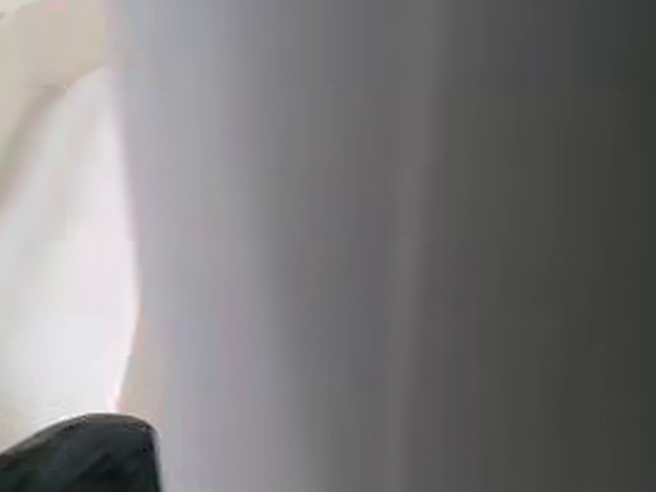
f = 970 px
how far away is the point at (440, 297) from the camera in this shot
Answer: 5.3 cm
Which is further off, the point at (502, 259) or the point at (51, 466)?
Answer: The point at (51, 466)
Find the depth of the point at (344, 5).
Answer: 5.0 cm
Roughly how far is the point at (440, 297) from the point at (428, 490) in the actual scene?
Answer: 1.3 cm
From where this photo was taken, how far away is the point at (452, 177)?
Answer: 5.0 cm
